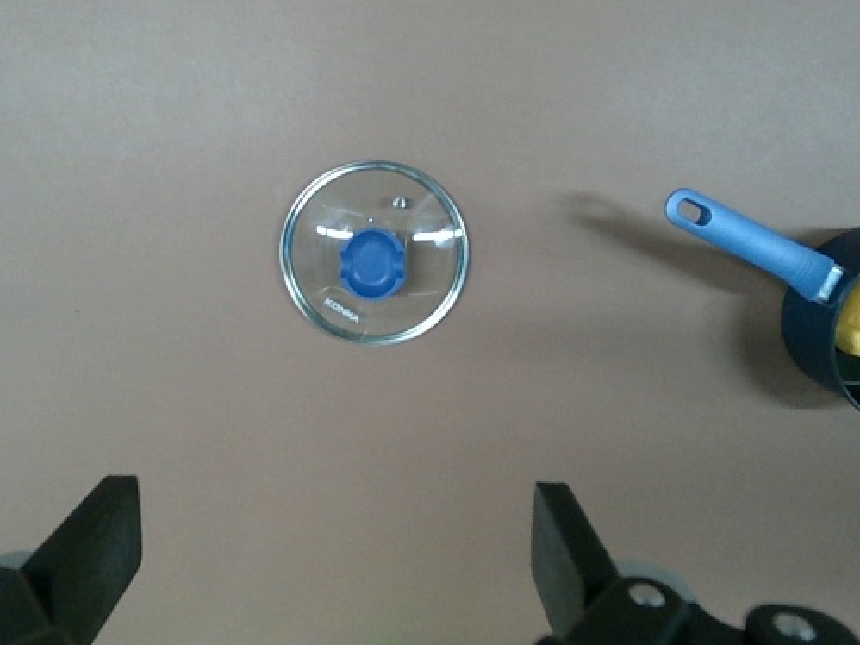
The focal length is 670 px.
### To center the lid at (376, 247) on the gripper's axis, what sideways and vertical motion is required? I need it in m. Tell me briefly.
Move 0.007 metres right and 0.044 metres up.

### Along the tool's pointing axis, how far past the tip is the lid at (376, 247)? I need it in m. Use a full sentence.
Depth-wise, along the approach, the lid at (376, 247) lies in front of the fingers by 0.408 metres.

